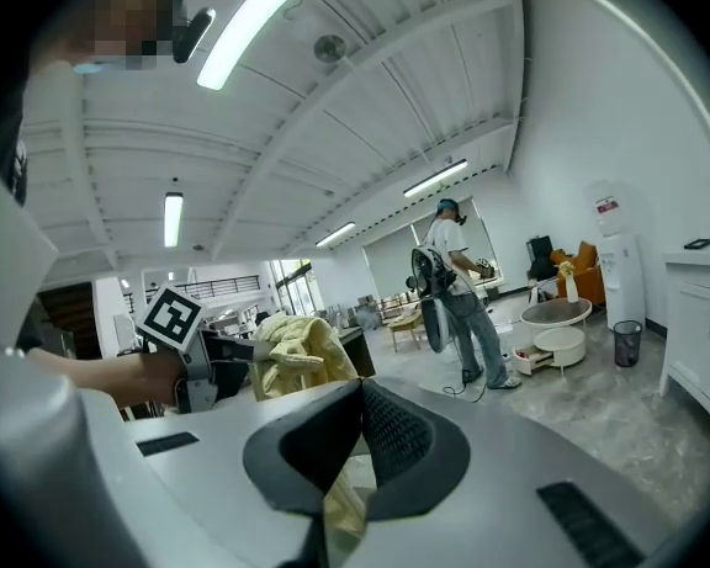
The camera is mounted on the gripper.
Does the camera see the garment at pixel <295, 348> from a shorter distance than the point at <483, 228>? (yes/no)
yes
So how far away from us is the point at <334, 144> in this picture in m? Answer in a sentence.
I'd estimate 2.0 m.
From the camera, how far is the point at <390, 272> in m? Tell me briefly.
Approximately 4.8 m.
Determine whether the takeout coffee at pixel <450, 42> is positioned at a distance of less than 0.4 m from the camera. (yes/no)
No takeout coffee in view, so I can't say.
